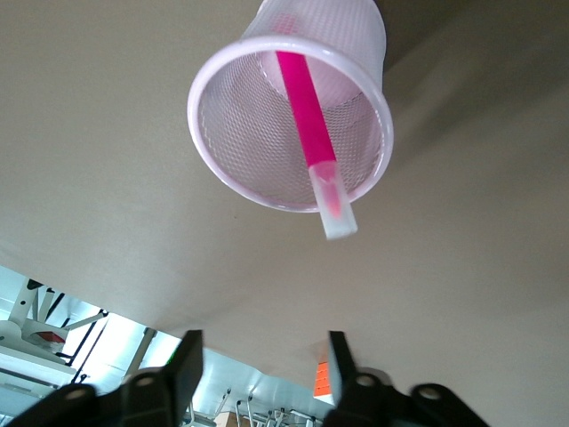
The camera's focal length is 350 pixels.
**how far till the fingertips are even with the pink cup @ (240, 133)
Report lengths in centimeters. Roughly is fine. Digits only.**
3

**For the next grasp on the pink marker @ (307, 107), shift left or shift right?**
right

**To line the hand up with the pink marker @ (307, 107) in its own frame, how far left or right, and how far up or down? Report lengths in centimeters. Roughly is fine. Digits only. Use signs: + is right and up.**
(2, 11)

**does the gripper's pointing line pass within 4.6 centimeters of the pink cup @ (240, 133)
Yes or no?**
no

